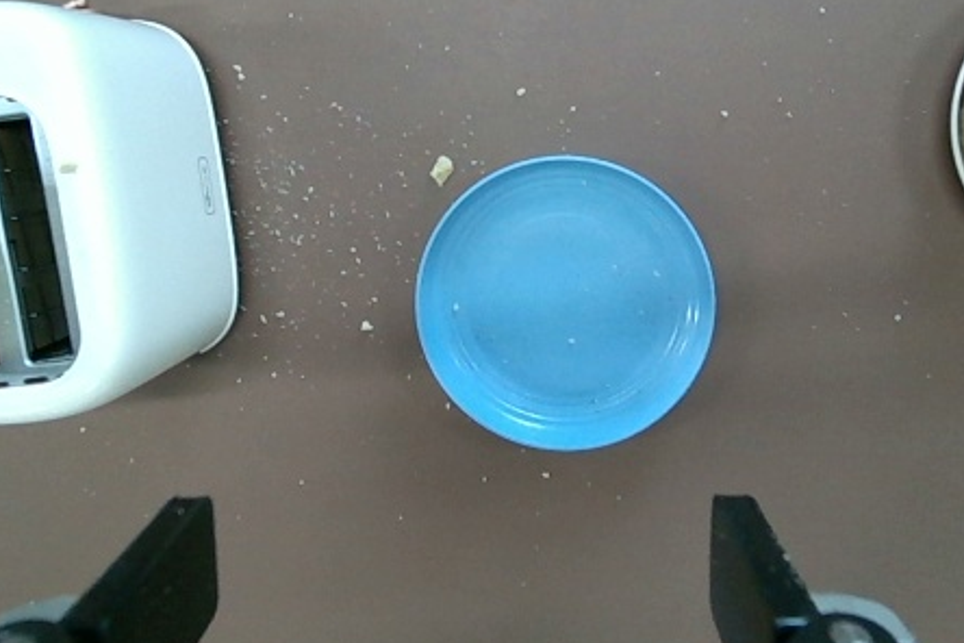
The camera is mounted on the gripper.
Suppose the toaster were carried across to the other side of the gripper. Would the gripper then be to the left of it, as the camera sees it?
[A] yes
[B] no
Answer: [A] yes
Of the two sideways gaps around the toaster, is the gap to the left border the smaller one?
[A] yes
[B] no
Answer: [A] yes
